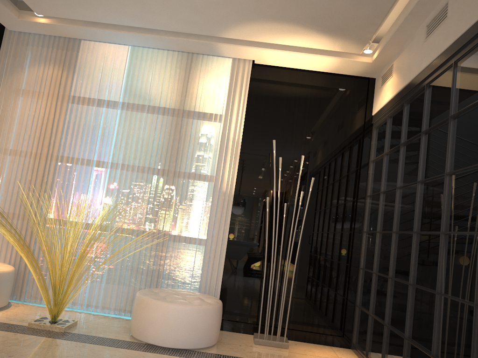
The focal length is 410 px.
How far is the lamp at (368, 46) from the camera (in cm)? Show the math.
Edge pixels: (372, 41), (364, 53)
Actual size ≈ 13.2 cm
Size in pixels = √((372 - 364)² + (53 - 41)²) = 14 px
Depth = focal length × actual size / size in pixels = 410 × 13.2 / 14 = 386.6 cm
